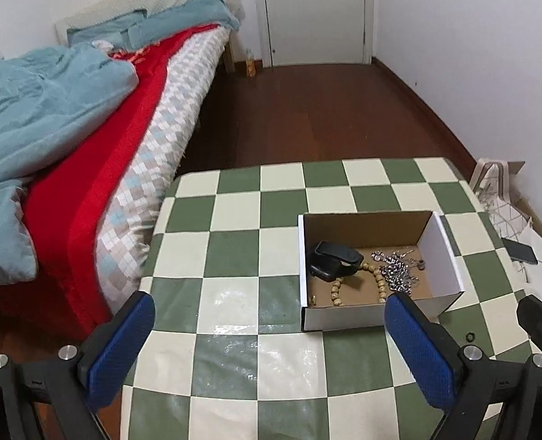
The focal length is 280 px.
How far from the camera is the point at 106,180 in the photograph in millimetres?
459

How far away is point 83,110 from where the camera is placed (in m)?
0.557

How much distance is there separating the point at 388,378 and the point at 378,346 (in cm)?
4.2

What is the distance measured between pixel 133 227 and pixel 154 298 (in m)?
0.154

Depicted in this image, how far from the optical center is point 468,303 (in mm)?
300

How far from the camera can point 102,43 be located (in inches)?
53.97

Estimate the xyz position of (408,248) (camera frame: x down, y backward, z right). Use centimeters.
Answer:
(4.2, -36.9, 19.8)

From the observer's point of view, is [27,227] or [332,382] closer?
[332,382]

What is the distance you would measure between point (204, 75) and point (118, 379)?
111.3cm

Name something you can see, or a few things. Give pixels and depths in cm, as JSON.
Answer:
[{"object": "open cardboard box", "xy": [346, 317], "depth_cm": 27.6}, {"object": "checkered table", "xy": [248, 363], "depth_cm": 29.0}]

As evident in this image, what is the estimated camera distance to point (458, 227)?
15.10 inches

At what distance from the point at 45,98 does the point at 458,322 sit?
1024mm

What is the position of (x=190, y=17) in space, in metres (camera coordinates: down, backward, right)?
(-1.325, -1.428, -0.524)

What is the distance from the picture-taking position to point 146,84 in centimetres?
76.9

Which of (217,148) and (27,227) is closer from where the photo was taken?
(27,227)

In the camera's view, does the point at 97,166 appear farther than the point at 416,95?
No

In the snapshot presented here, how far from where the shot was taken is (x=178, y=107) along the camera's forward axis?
0.728 m

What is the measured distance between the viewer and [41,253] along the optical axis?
35.8 cm
